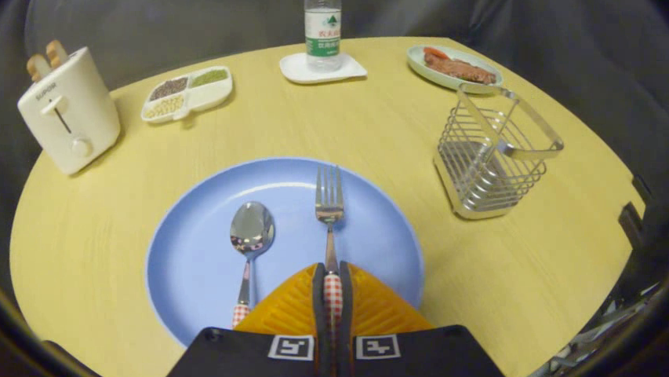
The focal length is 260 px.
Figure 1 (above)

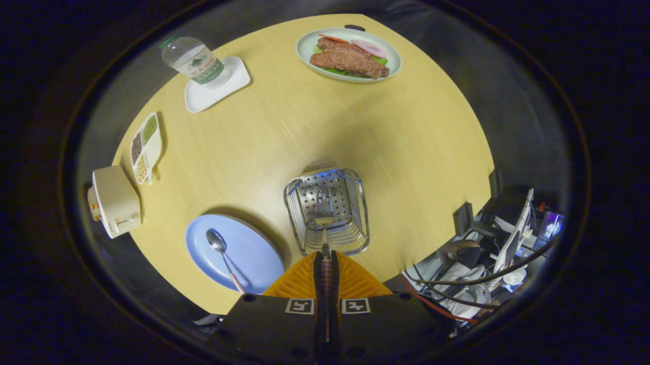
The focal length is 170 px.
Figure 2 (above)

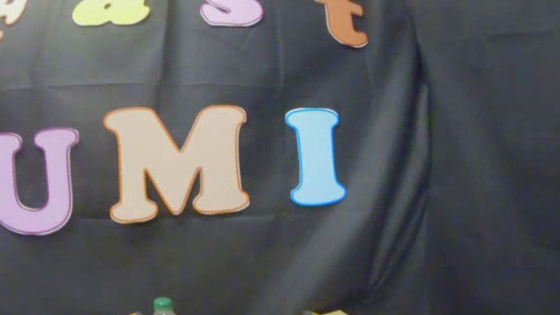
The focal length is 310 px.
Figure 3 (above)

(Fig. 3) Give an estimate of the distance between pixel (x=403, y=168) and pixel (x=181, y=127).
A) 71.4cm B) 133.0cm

A

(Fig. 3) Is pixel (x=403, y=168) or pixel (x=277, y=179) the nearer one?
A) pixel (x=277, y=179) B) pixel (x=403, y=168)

A

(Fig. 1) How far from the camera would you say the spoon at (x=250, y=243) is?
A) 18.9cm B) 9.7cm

A

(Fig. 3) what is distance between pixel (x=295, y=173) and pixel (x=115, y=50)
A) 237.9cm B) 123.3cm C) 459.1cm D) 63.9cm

D

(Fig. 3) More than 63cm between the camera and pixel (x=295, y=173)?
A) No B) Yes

B

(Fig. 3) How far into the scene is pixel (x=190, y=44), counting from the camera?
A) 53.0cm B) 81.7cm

B

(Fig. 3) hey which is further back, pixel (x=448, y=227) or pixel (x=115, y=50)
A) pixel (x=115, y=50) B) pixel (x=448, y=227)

B

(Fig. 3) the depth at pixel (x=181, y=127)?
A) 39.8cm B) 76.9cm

B

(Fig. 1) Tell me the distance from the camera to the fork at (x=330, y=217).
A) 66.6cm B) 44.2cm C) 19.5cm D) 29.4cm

C

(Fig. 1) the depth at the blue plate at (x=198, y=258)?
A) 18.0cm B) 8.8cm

A

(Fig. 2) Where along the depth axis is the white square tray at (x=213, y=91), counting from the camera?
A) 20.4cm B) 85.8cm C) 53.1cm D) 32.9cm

A

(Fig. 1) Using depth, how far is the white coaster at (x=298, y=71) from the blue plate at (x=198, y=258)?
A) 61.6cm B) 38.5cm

B

